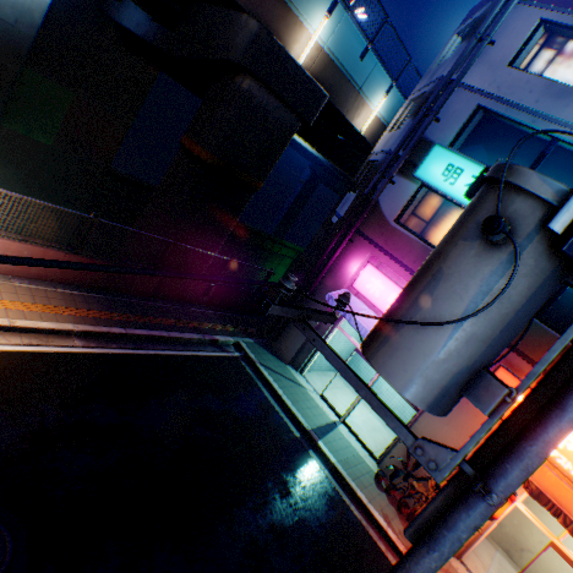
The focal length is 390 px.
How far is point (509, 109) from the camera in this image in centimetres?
1166

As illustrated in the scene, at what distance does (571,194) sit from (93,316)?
37.4 ft

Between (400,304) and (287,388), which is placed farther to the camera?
(287,388)

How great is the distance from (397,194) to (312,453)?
29.6ft

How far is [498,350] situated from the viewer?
98.4 inches

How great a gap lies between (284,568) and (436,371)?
761 centimetres

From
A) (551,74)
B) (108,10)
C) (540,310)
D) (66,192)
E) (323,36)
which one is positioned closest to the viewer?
(540,310)

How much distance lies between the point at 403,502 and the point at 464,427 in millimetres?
2832

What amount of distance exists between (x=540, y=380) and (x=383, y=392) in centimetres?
1444

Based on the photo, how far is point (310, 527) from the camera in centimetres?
931

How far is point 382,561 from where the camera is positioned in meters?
9.64

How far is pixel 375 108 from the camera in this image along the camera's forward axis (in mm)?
17707

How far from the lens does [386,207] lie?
1376cm

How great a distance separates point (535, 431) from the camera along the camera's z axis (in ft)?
7.47

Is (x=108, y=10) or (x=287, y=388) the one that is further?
(x=108, y=10)

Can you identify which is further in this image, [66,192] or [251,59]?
[66,192]

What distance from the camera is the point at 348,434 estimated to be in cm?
1351

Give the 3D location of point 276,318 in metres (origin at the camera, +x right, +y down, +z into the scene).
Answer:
(-0.34, 1.27, 15.56)

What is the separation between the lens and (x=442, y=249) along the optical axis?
259 centimetres

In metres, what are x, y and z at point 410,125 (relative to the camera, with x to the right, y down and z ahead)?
(4.38, -5.63, 13.30)

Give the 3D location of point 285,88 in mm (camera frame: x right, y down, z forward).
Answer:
(31, -6869, 13534)

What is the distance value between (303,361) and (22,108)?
18.2 metres

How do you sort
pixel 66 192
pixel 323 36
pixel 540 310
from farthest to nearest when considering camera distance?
1. pixel 66 192
2. pixel 323 36
3. pixel 540 310
